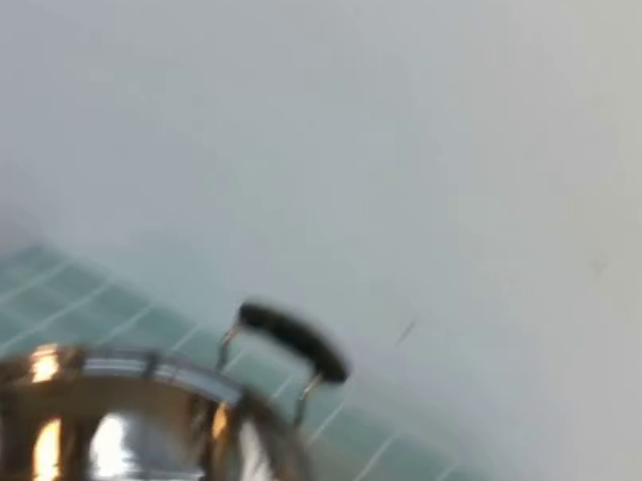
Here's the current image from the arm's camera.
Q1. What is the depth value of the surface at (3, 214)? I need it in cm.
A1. 88.7cm

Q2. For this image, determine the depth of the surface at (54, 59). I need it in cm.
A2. 76.3cm

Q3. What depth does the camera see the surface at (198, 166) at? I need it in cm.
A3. 72.9cm

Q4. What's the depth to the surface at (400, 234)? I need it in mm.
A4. 652mm

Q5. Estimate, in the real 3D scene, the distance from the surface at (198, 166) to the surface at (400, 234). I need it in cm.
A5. 17.3cm

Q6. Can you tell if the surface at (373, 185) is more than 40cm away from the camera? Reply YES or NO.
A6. YES

